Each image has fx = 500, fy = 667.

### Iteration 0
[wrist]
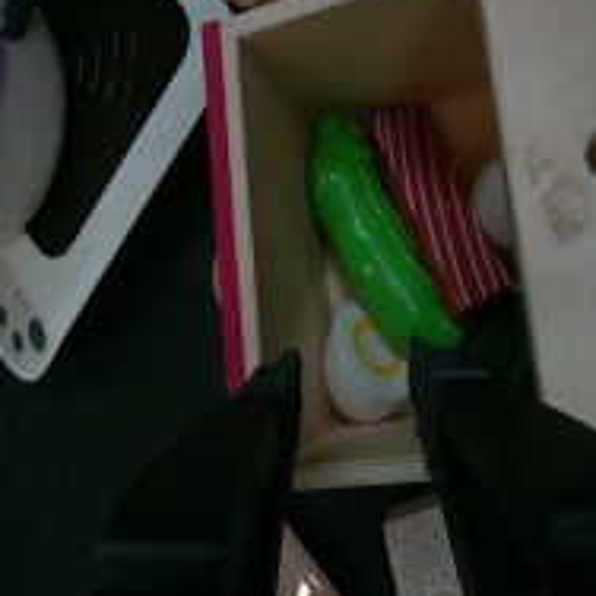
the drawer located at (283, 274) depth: 16.0 centimeters
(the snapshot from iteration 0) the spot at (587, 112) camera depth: 10.8 centimeters

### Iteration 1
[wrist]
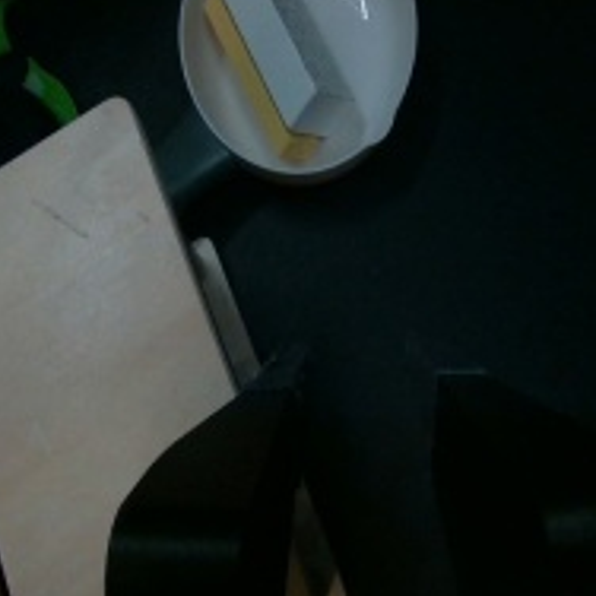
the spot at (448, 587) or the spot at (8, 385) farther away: The spot at (448, 587)
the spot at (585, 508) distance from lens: 6.9 centimeters
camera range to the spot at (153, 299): 13.2 centimeters
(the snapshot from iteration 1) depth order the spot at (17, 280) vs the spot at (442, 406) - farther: The spot at (17, 280)
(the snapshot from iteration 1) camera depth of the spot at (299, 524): 12.5 centimeters
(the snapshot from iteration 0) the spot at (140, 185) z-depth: 23.9 centimeters
